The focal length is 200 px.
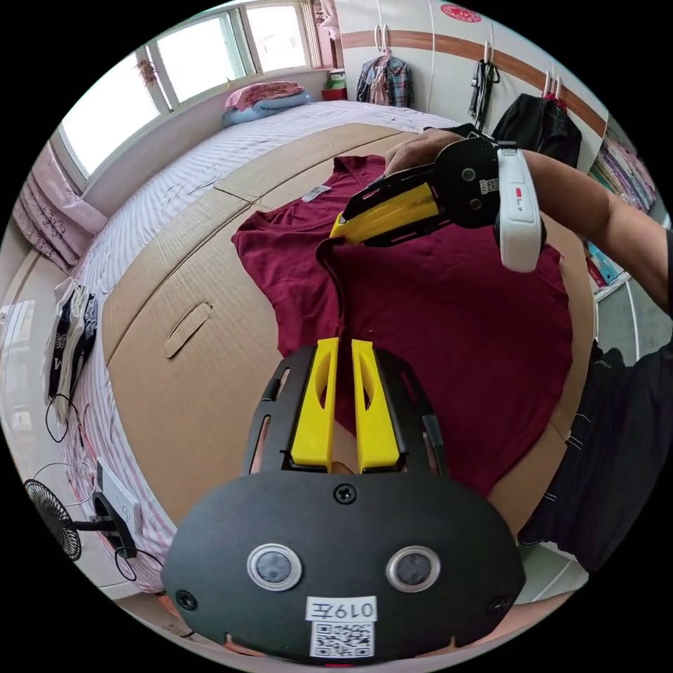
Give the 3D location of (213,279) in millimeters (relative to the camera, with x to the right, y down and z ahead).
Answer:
(-263, -129, 352)

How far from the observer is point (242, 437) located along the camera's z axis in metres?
0.249

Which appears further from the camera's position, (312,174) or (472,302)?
(312,174)

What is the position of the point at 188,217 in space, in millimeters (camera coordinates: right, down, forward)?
(-493, -403, 454)

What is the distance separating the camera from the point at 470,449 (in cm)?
21.9

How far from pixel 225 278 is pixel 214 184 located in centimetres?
67.5

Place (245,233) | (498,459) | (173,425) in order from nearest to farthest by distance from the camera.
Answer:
1. (498,459)
2. (173,425)
3. (245,233)

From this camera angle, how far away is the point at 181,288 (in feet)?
1.163

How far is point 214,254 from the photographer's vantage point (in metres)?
0.377

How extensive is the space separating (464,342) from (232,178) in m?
0.866

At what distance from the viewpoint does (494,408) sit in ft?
0.764

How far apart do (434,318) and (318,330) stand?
17.7 cm

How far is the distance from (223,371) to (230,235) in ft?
1.079

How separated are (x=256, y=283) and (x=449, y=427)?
384 millimetres

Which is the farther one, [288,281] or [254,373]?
[288,281]

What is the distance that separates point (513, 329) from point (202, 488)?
23.44 inches

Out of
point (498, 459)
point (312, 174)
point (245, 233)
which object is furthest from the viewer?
point (312, 174)

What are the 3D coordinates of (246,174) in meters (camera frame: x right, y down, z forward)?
(-0.327, -0.586, 0.500)

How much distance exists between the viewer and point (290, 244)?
0.351 metres

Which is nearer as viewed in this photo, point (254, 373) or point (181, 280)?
point (254, 373)

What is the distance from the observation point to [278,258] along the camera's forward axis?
0.343 metres

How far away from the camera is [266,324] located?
30.6 centimetres

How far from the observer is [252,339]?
299 mm
